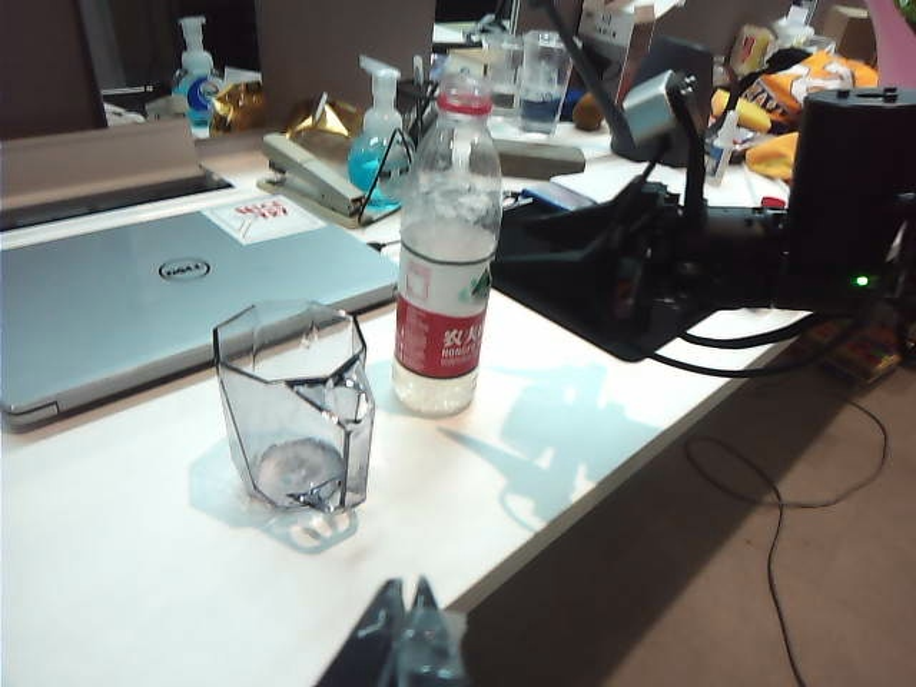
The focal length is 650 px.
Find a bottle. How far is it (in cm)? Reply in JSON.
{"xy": [452, 193], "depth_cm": 37.3}
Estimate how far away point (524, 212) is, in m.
0.79
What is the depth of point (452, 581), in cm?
35.3
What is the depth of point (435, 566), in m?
0.36
